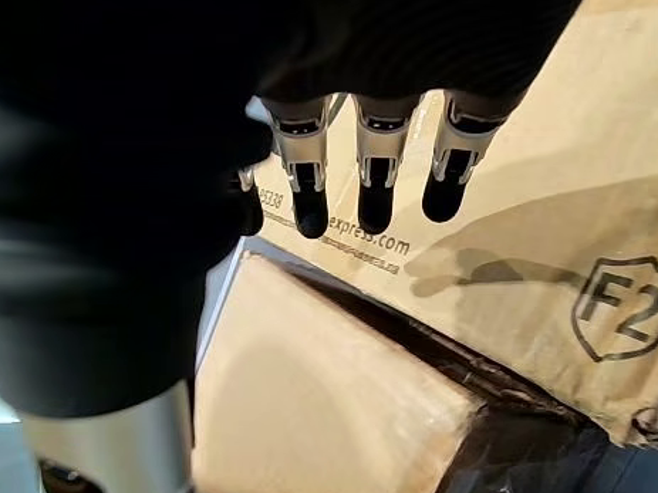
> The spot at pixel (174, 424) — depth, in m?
It's 0.069 m away.
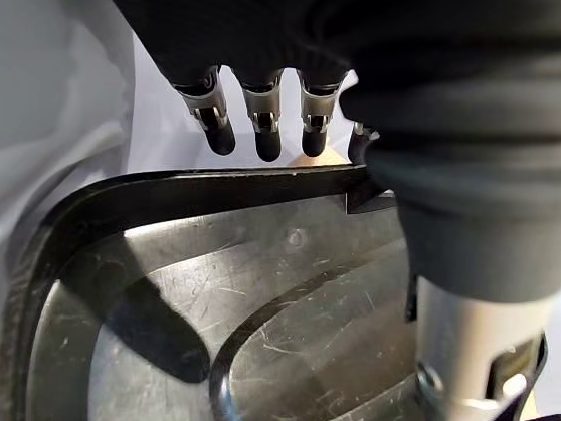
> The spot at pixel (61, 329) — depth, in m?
It's 0.105 m away.
